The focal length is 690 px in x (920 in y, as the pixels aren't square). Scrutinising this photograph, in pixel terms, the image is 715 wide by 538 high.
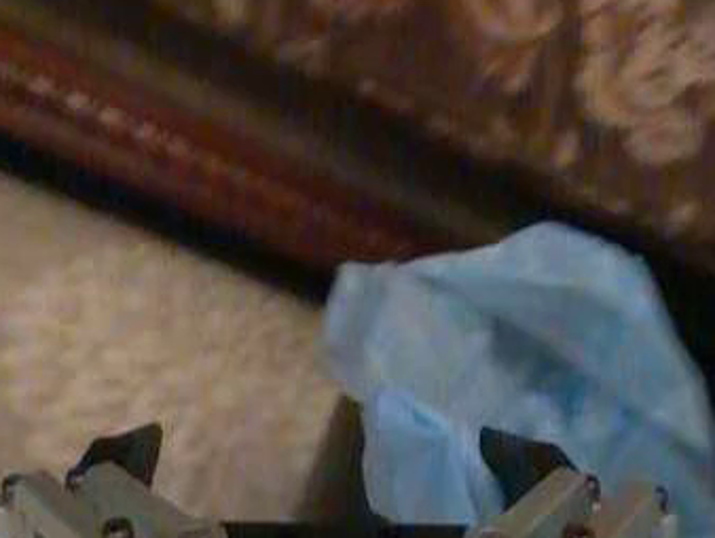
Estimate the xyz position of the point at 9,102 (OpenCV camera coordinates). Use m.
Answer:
(-0.383, -0.137, 0.717)

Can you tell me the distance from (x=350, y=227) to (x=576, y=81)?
0.291 m

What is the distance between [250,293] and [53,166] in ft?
0.967

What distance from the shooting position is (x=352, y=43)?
70.3 cm

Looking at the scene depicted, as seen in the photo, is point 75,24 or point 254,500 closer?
point 254,500

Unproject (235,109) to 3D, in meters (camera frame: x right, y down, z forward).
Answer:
(-0.143, -0.141, 0.793)

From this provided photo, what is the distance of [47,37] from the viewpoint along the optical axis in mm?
712

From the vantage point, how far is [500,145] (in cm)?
78.3

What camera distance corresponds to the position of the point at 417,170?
0.874 metres

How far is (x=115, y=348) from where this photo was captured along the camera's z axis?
697 mm

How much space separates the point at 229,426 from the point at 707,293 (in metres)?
0.740

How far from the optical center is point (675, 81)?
2.724ft

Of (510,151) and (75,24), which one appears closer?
(75,24)

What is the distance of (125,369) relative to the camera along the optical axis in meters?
0.682

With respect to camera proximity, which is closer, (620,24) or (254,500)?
(254,500)

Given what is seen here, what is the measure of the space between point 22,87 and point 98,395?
11.00 inches

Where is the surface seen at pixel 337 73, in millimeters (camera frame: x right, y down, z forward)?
(-22, -154, 717)

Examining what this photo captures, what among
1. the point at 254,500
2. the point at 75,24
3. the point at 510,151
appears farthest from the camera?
the point at 510,151

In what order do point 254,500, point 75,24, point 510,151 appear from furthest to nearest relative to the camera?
1. point 510,151
2. point 75,24
3. point 254,500

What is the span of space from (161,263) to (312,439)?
0.261 metres

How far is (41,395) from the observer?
1.969 ft

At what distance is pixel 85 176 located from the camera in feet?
2.983

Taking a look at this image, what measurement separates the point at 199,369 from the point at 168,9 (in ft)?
0.974
